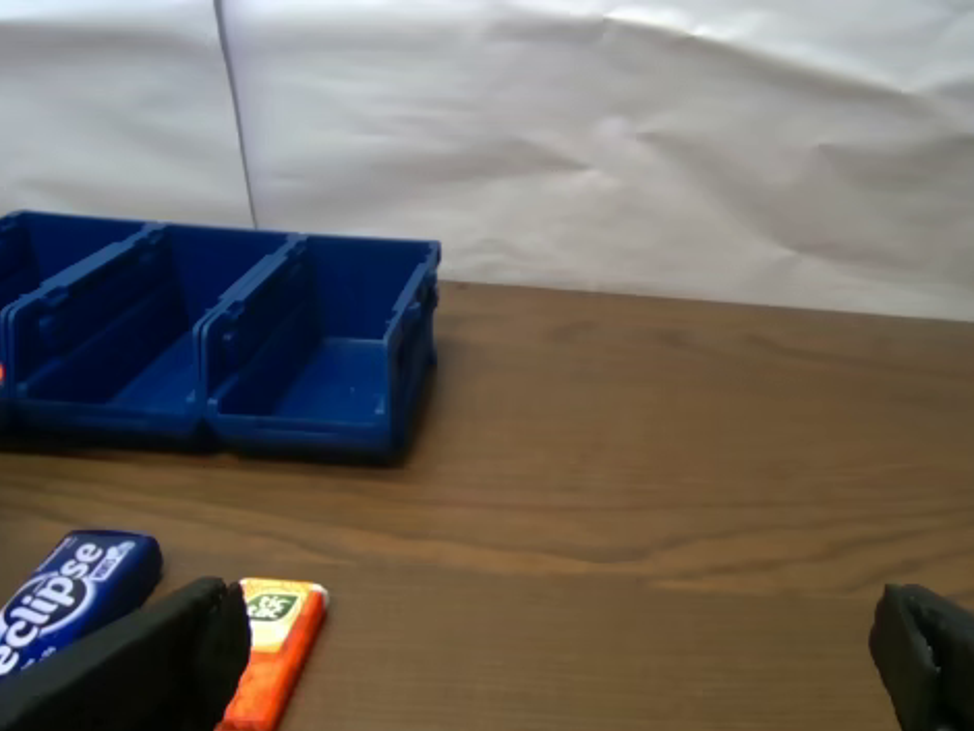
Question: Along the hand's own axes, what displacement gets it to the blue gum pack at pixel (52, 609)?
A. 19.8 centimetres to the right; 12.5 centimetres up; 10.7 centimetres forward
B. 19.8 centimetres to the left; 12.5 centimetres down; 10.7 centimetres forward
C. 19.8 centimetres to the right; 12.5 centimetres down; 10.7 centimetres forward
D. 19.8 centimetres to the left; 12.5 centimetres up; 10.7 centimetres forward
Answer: B

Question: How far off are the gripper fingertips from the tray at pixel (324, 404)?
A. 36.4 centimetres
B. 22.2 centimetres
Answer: A

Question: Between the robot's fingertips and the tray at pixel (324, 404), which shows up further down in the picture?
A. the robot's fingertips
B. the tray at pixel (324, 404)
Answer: A

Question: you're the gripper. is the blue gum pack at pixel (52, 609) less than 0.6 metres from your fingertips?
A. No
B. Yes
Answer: B

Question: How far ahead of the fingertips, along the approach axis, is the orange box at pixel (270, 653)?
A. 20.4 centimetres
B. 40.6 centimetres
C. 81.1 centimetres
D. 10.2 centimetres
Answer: D

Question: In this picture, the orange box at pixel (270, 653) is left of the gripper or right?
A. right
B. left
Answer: B

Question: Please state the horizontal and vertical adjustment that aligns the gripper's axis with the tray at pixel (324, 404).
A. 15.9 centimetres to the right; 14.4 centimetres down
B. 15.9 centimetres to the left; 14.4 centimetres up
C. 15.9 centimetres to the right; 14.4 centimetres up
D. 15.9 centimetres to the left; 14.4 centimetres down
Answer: D

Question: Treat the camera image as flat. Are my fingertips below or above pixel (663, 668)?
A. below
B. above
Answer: B

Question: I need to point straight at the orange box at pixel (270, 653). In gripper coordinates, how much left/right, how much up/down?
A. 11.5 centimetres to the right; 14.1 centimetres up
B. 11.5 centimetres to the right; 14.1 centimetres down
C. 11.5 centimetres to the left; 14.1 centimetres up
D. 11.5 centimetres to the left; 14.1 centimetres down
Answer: D

